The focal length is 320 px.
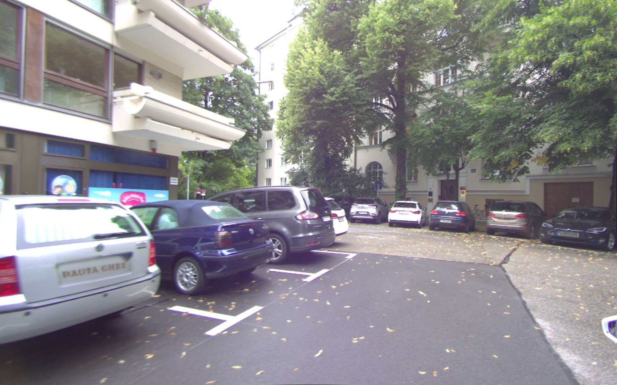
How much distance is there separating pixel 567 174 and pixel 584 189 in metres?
1.20

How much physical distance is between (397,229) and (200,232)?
36.2 ft

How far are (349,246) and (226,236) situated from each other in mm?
5087

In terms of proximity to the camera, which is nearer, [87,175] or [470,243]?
[87,175]

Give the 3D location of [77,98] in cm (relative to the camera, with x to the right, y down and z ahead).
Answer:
(-634, -253, 860)

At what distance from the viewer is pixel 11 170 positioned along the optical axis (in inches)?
280

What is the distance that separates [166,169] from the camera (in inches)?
434

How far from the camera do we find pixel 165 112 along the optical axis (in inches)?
344

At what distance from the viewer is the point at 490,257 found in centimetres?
799

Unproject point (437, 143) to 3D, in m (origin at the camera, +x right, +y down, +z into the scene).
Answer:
(7.51, -2.93, 18.78)

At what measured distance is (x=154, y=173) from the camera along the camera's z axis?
1063 centimetres

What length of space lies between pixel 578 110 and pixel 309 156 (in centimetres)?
1775

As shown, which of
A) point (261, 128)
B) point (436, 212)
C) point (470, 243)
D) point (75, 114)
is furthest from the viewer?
point (261, 128)

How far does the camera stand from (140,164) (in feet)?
33.3

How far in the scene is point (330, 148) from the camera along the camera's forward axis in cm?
3165

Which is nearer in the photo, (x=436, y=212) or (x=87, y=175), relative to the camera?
(x=87, y=175)

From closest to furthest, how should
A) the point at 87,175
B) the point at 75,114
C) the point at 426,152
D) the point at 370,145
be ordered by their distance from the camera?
the point at 75,114, the point at 87,175, the point at 426,152, the point at 370,145

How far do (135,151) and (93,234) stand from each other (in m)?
8.82

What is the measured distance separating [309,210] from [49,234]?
4622 mm

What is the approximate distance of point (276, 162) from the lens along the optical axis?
45049mm

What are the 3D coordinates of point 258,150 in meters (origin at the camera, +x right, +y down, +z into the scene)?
(-6.72, -5.52, 40.96)

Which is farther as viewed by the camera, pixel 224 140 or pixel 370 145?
pixel 370 145

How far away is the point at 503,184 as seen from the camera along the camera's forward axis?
22.5m
